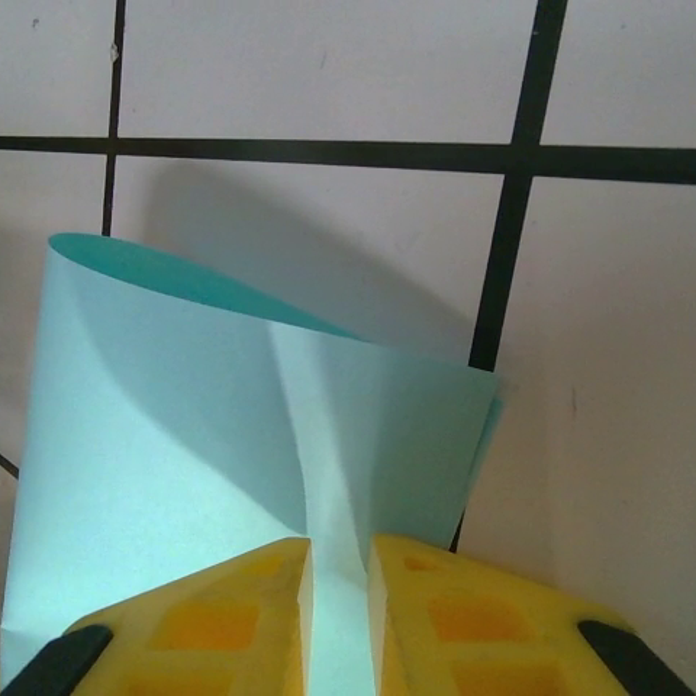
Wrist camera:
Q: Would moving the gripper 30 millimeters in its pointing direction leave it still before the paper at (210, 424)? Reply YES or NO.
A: NO.
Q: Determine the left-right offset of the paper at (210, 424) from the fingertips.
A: Left by 23 millimeters.
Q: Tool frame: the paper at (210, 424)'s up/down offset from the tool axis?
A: Up by 16 millimeters.
